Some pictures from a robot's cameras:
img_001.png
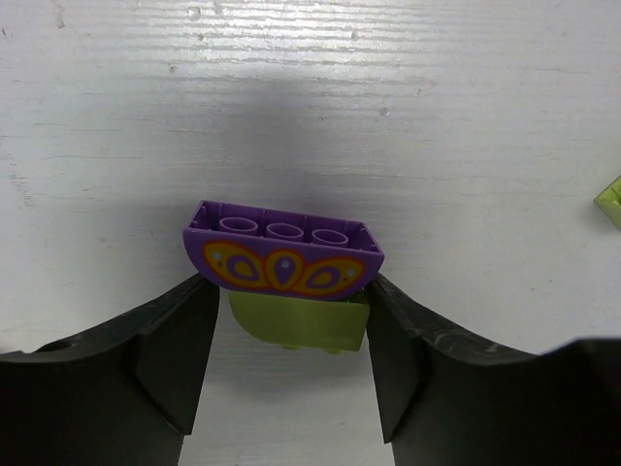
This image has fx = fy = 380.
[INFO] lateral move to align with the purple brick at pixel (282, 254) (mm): left by 1
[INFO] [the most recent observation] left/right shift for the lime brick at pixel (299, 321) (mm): right by 4
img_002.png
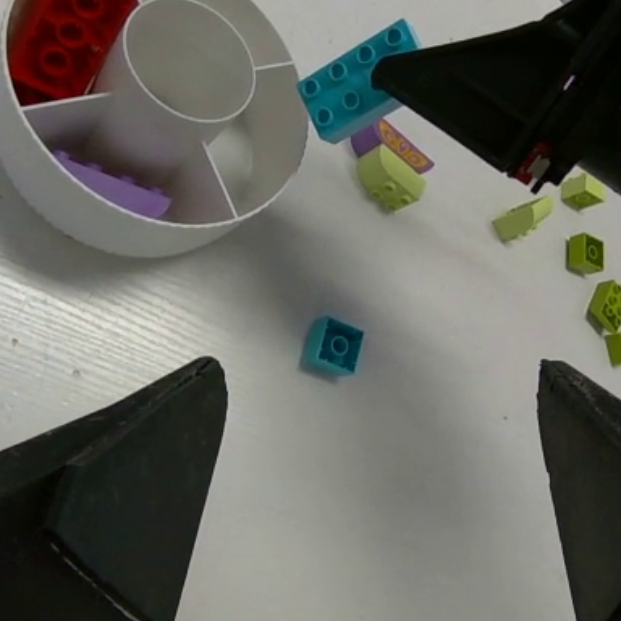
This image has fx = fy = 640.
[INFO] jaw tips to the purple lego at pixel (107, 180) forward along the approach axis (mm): 162
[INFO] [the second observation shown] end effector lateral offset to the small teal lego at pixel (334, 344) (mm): left by 43
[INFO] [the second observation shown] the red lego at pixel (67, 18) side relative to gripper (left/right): left
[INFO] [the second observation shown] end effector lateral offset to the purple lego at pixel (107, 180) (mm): left by 142
